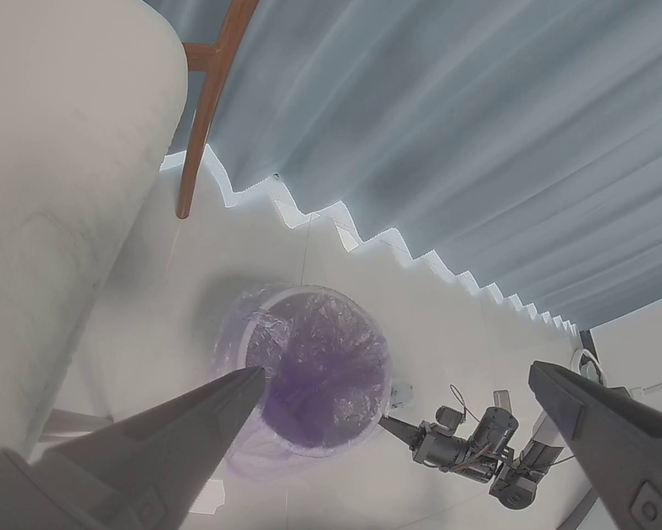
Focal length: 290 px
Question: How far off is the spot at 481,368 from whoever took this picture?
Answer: 93.7 centimetres

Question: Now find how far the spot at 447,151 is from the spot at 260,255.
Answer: 51.2 centimetres

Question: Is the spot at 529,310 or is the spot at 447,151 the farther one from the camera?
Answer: the spot at 529,310

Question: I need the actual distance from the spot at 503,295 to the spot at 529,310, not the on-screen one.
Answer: 26.7 centimetres

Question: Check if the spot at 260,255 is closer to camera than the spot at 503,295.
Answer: yep

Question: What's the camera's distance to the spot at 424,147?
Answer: 62.9 centimetres

